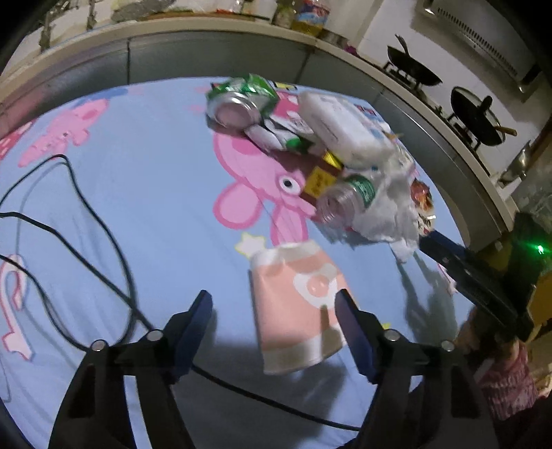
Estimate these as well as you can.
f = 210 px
* **more distant of the blue cartoon-print tablecloth at (138, 193) / the spot at (195, 129):** The spot at (195, 129)
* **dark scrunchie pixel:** Not in view
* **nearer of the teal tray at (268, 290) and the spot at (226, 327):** Teal tray not found
* **camera depth of the pink paper cup:** 5 inches
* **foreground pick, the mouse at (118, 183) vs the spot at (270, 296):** No mouse visible
* **crushed green can (x, y):** (242, 100)
